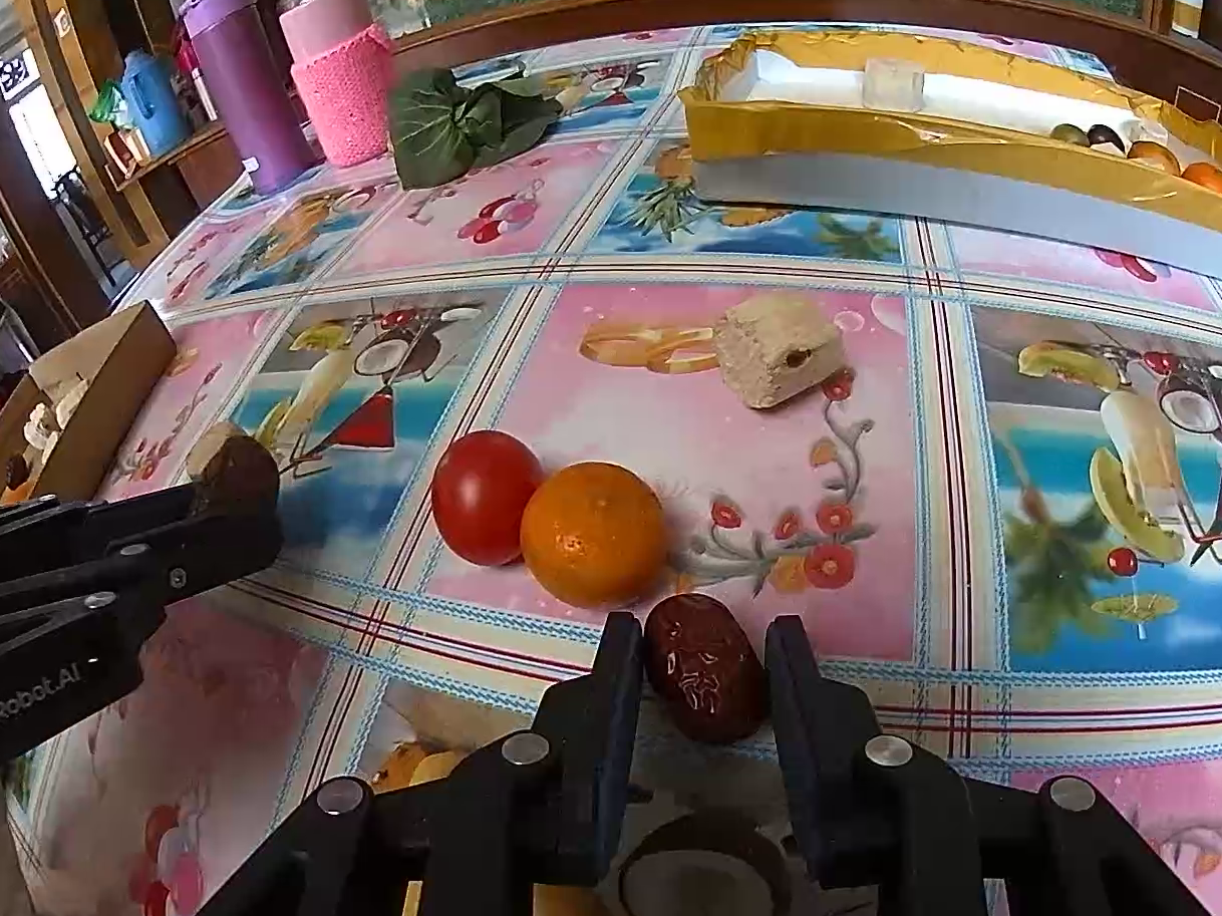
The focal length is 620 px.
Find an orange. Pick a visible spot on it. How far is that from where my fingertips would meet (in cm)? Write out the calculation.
Where the fingertips would meet: pixel (702, 639), depth ≈ 12.9 cm
Orange: pixel (592, 528), depth ≈ 12.8 cm
Ahead = object depth − fingertip depth = 12.8 − 12.9 = -0.1 cm
Right of the fingertips ≈ -2.3 cm
Down from the fingertips ≈ -2.4 cm
Distance = √(ahead² + right² + down²) = √((-0.1)² + (-2.3)² + (-2.4)²) = 3.3 cm
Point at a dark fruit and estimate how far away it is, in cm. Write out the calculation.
Pixel: (703, 667)
Edges: (657, 693), (750, 644)
Span in pixels = √((750 − 657)² + (693 − 644)²) = 105 px
Physical span ≈ 2.1 cm
Depth = focal length × physical span ÷ span in pixels = 620 × 2.1 ÷ 105 = 12.4 cm
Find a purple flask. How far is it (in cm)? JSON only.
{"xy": [268, 133], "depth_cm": 37.6}
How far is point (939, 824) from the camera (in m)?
0.06
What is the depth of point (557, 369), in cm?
19.6
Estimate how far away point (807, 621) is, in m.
0.14
